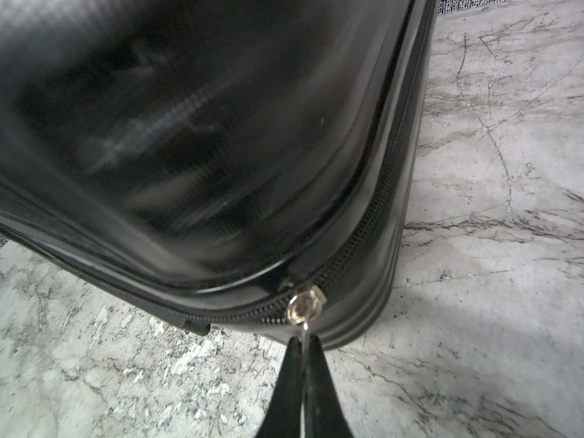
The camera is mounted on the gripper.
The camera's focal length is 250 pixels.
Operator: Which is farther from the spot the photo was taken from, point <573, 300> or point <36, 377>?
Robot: Point <36, 377>
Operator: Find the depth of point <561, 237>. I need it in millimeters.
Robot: 162 millimetres
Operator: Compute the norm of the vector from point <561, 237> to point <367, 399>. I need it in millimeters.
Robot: 171 millimetres
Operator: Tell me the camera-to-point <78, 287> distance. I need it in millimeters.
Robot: 355 millimetres
